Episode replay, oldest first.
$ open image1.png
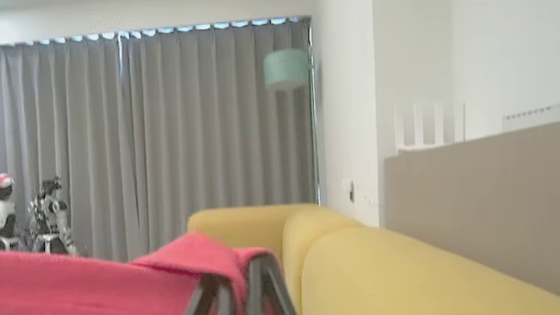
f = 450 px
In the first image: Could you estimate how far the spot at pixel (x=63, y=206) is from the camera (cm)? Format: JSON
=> {"value_cm": 321}
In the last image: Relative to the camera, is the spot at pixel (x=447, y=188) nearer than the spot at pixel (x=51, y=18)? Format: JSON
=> {"value": true}
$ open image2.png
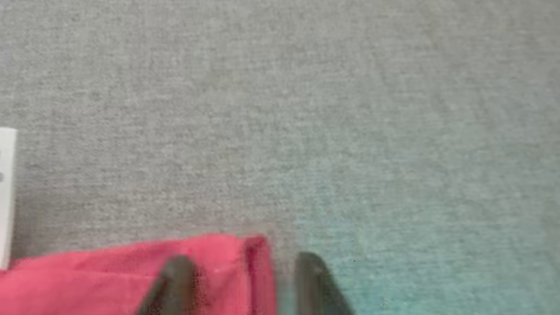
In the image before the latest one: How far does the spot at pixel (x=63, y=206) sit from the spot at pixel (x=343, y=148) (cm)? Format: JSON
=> {"value_cm": 211}
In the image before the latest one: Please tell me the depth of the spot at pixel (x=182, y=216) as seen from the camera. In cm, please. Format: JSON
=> {"value_cm": 360}
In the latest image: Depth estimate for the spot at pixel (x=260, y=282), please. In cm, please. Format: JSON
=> {"value_cm": 10}
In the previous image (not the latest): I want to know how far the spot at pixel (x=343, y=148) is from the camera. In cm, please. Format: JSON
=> {"value_cm": 244}
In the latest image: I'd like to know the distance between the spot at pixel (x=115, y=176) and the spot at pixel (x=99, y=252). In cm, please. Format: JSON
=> {"value_cm": 2}
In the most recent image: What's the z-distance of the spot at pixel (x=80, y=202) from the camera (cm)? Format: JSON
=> {"value_cm": 11}
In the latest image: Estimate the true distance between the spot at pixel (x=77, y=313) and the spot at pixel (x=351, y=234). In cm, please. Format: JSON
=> {"value_cm": 7}
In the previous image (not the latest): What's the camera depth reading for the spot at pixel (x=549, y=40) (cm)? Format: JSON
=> {"value_cm": 117}
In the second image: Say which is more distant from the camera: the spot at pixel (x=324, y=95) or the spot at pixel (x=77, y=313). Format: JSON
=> {"value": "spot at pixel (x=324, y=95)"}
